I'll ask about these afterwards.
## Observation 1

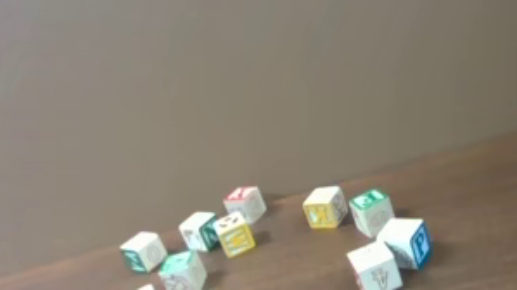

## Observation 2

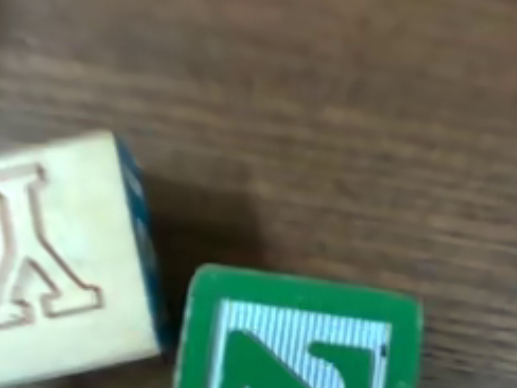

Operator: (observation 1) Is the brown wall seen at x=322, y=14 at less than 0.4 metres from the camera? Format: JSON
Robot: {"answer": false}
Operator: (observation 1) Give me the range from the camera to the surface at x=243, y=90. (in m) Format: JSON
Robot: {"answer_m": 0.614}
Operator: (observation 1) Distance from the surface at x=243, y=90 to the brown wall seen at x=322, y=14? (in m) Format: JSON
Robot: {"answer_m": 0.116}
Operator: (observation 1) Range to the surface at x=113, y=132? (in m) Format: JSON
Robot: {"answer_m": 0.650}
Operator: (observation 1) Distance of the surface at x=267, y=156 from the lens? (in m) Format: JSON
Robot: {"answer_m": 0.638}
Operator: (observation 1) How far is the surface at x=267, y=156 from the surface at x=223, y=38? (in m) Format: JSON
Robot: {"answer_m": 0.135}
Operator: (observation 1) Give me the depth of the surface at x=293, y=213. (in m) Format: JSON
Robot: {"answer_m": 0.602}
